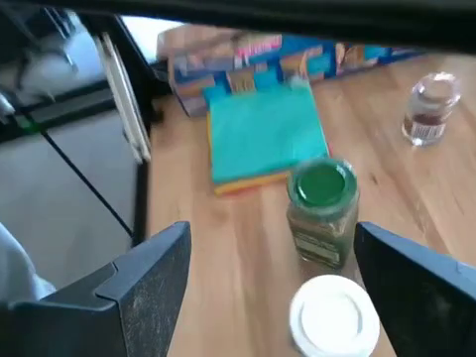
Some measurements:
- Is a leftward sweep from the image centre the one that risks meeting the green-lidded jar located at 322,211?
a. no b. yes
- a
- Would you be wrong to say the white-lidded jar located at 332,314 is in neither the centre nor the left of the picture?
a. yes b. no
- b
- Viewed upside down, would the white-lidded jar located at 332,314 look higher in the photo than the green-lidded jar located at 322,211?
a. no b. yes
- b
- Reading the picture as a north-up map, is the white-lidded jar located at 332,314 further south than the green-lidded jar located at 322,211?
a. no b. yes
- b
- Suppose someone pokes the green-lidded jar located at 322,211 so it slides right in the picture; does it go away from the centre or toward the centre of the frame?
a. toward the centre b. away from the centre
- b
